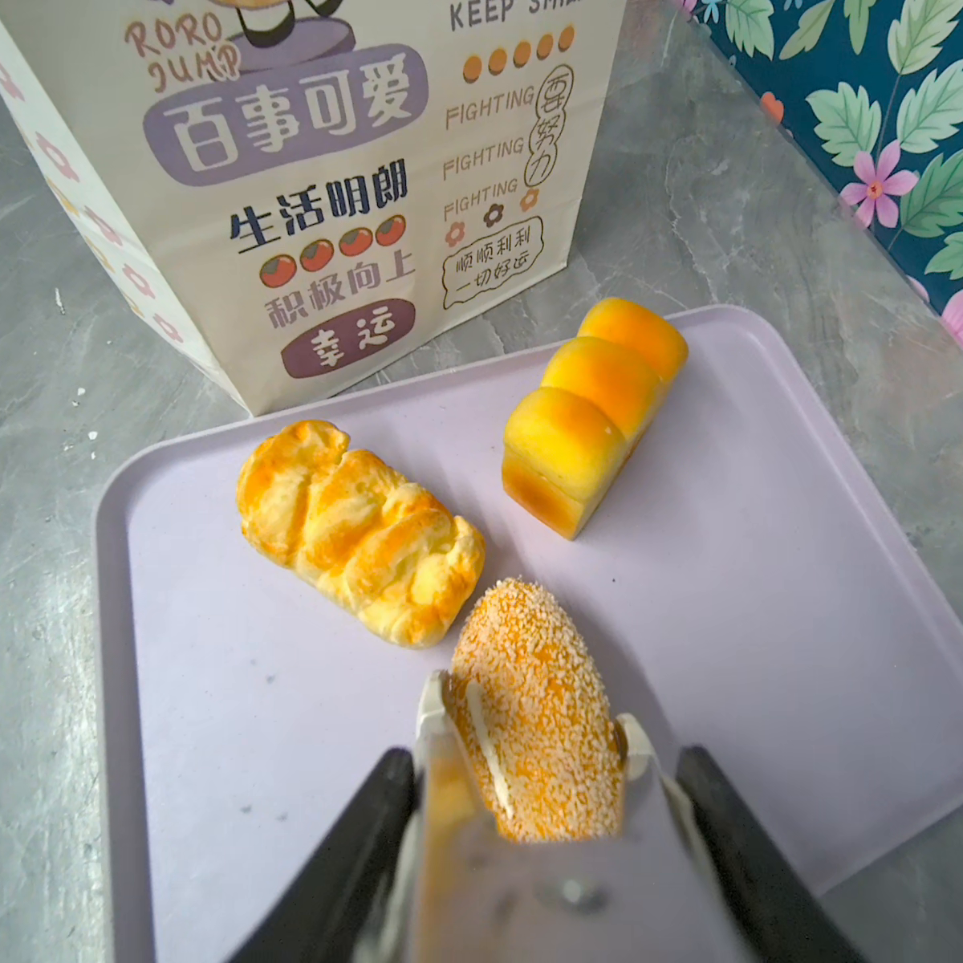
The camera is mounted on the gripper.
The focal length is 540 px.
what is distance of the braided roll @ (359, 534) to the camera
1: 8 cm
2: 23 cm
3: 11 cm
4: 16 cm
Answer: 2: 23 cm
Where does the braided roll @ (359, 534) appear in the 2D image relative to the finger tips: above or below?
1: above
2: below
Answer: 1: above
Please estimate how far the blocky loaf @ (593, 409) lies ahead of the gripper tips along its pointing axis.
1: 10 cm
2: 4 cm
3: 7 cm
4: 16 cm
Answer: 4: 16 cm
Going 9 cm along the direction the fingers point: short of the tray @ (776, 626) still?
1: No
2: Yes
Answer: 2: Yes
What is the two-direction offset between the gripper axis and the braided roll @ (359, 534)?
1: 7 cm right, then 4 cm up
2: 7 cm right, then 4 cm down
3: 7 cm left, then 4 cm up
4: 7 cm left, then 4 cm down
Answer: 4: 7 cm left, then 4 cm down
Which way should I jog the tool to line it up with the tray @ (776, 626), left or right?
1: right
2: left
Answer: 1: right
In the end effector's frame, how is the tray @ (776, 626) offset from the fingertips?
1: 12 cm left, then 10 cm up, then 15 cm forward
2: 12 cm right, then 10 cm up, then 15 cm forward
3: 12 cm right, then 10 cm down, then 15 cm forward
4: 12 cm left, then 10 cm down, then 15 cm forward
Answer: 3: 12 cm right, then 10 cm down, then 15 cm forward
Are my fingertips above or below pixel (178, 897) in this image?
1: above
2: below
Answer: 1: above
